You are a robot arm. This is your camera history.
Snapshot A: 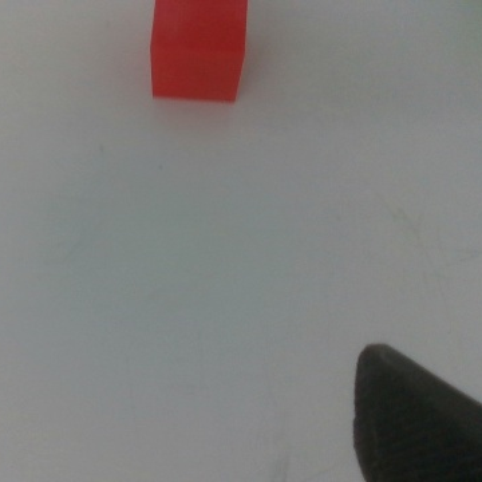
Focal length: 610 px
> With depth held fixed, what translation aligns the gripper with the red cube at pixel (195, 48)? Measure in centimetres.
To line the gripper up with the red cube at pixel (195, 48), it should move 1.8 centimetres right and 5.2 centimetres up.
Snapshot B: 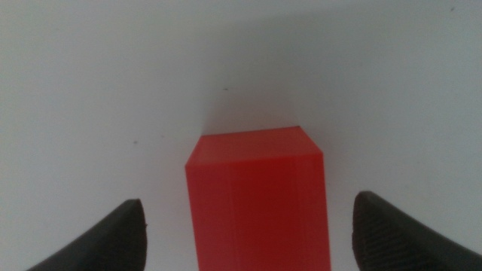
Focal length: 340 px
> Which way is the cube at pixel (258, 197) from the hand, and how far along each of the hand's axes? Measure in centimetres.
Expressed in the hand's own frame, the displacement to the cube at pixel (258, 197) is 0.3 centimetres right, 0.2 centimetres up and 1.5 centimetres forward.
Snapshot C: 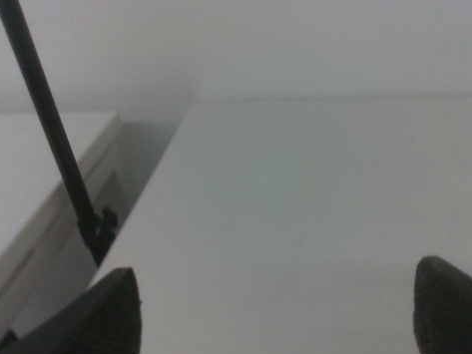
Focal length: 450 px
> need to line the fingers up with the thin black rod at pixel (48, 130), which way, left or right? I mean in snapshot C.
For alignment with the thin black rod at pixel (48, 130), the direction of travel is left.
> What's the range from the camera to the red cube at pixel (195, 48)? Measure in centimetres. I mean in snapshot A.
The camera is separated from the red cube at pixel (195, 48) by 32.4 centimetres.
